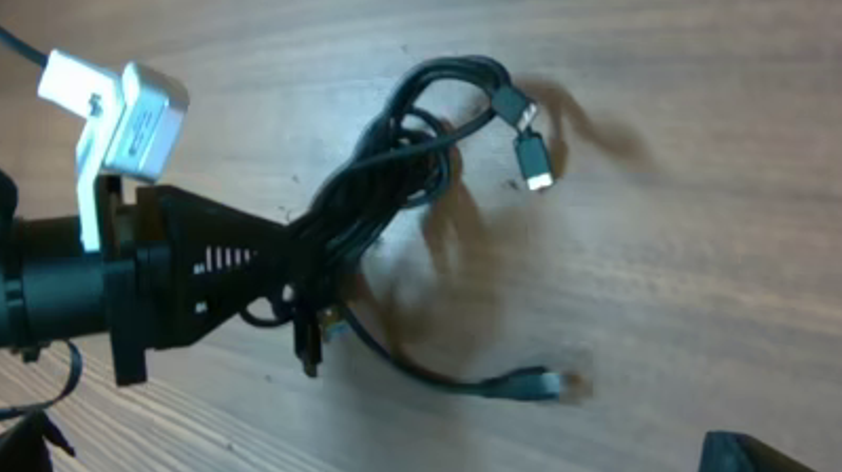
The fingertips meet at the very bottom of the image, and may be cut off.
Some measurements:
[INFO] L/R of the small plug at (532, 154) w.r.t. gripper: Right.
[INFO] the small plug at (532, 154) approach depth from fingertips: 25.5 cm.
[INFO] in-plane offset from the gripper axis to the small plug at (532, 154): 7.3 cm right and 4.5 cm down.
